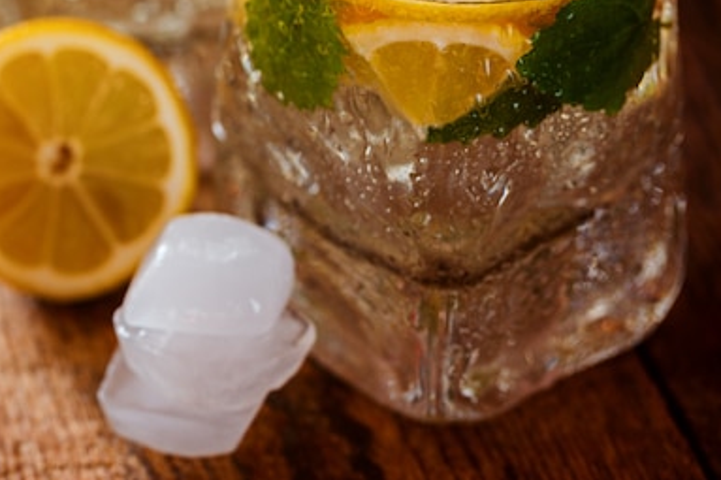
Out of the glass of lemonade @ <458, 68> and the lemon slice @ <59, 155>, closest to the camera is the glass of lemonade.
The straight-line distance between the green mint sprig @ <580, 51> and the glass of lemonade @ <458, 68> is 2.2 centimeters.
The green mint sprig @ <580, 51> is at a depth of 45.5 centimeters.
